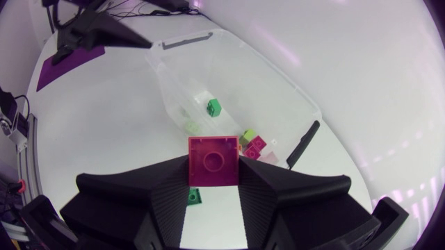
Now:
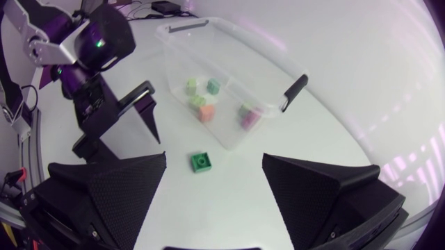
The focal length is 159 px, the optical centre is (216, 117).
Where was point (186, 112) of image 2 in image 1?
[181, 137]
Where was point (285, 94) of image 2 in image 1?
[287, 161]
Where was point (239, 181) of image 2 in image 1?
[228, 217]
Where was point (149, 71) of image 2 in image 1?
[143, 85]
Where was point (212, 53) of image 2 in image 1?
[215, 69]
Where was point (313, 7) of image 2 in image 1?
[334, 22]
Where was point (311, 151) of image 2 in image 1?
hidden
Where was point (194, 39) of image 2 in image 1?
[194, 54]
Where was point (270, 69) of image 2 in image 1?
[278, 101]
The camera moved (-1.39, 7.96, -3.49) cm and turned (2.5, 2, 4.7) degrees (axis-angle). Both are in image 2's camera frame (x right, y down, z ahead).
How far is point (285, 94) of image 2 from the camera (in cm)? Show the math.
Match in image 1: (287, 161)
Lens distortion: too large to triangulate
Depth by eye ≈ 19.7 cm
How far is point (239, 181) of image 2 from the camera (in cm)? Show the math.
Match in image 1: (228, 217)
Lens distortion: too large to triangulate
Depth by eye ≈ 29.6 cm
